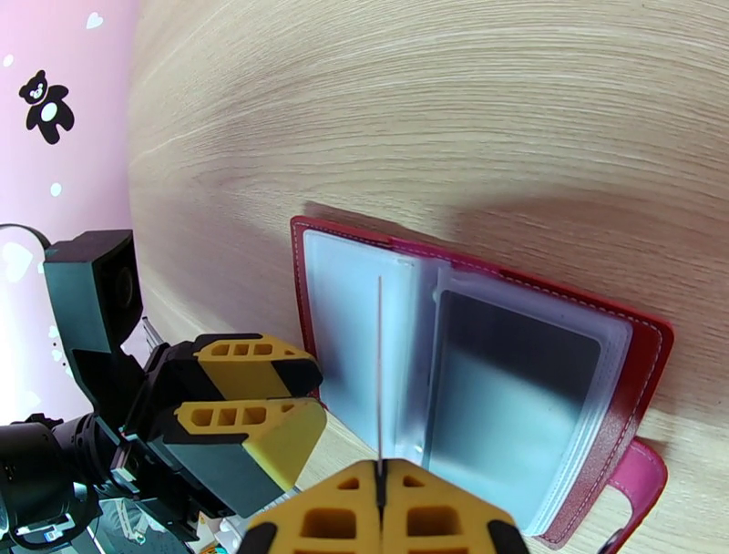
In camera coordinates, point (518, 219) has a depth of 4.2 inches.
The Euclidean distance from point (113, 224) to point (436, 196) measures 25.4 inches.
In camera coordinates, point (113, 224) has a depth of 21.3 inches.
Point (436, 196) is at a depth of 4.9 inches.
Point (251, 27) has a depth from the camera of 6.8 inches.
The distance between the lens and point (469, 514) is 2.5 inches.
The camera sees point (445, 259) at a depth of 4.9 inches.
